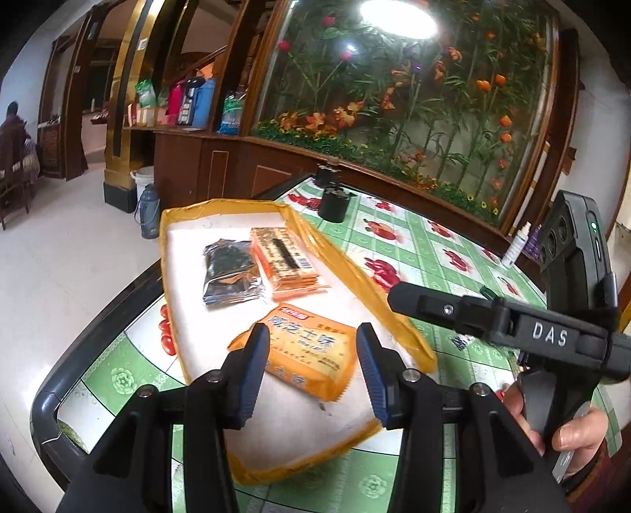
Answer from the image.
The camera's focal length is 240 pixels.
### How much deeper does the surface at (484, 258) sit in the image than the surface at (283, 229)?
26.8 cm

### distance from camera to the surface at (297, 67)?
107.2 cm

### How much extra depth does the surface at (335, 214) have over the surface at (153, 269)?
22.8 cm

